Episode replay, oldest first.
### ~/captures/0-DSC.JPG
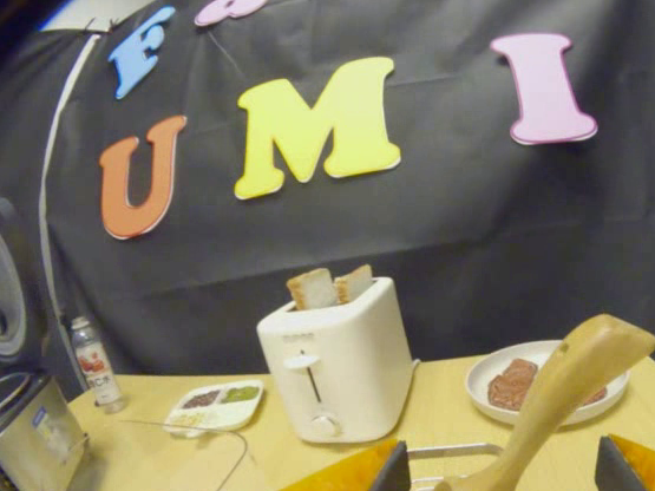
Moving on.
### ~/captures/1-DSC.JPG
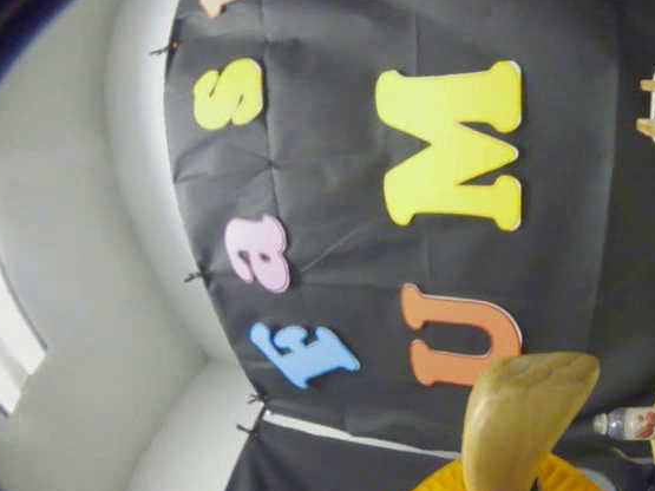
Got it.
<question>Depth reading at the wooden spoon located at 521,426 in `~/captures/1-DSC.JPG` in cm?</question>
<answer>approx. 7.5 cm</answer>
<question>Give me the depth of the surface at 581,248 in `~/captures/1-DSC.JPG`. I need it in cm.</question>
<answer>approx. 56.9 cm</answer>
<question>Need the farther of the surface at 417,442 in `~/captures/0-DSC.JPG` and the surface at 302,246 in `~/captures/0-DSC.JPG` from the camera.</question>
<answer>the surface at 302,246 in `~/captures/0-DSC.JPG`</answer>
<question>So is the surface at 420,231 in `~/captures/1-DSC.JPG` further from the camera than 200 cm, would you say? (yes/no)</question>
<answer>no</answer>
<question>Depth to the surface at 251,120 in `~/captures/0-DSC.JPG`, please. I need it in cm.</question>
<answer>approx. 79.6 cm</answer>
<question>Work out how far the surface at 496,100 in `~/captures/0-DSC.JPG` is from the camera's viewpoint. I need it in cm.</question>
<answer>approx. 62.3 cm</answer>
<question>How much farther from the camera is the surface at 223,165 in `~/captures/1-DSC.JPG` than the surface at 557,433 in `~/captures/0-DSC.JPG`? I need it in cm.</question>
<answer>76.3 cm</answer>
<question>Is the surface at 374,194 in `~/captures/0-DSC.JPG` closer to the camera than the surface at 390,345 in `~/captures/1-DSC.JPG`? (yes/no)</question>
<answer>yes</answer>
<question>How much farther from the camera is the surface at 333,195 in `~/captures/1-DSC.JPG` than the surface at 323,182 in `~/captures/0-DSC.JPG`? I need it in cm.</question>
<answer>12.6 cm</answer>
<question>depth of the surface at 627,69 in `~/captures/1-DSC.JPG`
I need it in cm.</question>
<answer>approx. 40.9 cm</answer>
